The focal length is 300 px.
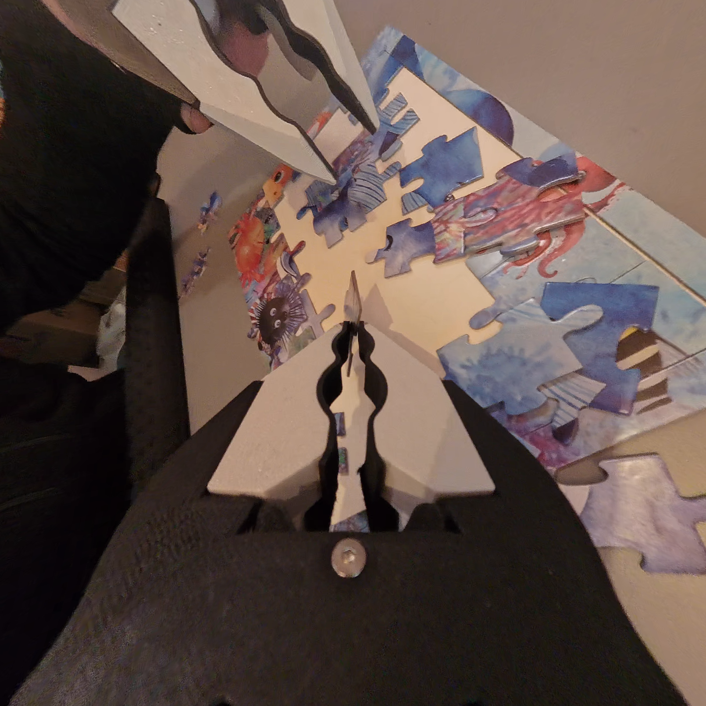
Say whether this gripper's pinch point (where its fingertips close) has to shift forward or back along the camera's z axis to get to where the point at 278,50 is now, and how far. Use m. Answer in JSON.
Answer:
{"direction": "forward", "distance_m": 0.172}

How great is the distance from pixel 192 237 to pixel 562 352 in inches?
15.76

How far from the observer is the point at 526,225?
0.14 m

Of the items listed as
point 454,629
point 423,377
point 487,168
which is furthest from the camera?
point 487,168

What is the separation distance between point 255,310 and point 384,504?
18.0 centimetres

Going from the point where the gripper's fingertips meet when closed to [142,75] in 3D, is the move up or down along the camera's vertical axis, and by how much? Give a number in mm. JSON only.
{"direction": "up", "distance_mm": 101}

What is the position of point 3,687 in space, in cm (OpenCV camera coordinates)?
(-23.2, 22.2, 19.7)

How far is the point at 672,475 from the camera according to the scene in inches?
3.76

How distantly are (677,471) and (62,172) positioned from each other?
0.44m

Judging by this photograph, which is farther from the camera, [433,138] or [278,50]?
[278,50]

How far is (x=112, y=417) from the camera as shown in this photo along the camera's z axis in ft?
1.03

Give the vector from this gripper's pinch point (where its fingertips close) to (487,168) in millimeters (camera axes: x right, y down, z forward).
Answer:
(69, -81, 2)

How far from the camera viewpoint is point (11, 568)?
208 millimetres

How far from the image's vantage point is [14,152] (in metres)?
0.25

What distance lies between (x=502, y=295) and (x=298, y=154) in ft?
0.38

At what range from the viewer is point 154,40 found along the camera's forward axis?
120 millimetres

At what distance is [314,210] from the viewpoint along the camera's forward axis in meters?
0.23

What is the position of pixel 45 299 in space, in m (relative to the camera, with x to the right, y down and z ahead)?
(-0.332, -0.058, 0.319)

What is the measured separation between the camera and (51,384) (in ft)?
0.98

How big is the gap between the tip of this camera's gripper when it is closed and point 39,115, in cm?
30.8

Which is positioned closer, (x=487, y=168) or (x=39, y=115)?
(x=487, y=168)

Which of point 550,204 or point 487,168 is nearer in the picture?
point 550,204

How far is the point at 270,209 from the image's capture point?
0.27 metres

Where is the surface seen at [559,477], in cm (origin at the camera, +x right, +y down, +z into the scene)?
(7.8, 4.7, 11.2)

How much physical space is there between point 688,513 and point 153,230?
20.61 inches

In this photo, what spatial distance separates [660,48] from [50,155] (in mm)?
403

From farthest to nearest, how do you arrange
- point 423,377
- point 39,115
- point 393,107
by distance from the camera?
point 39,115
point 393,107
point 423,377
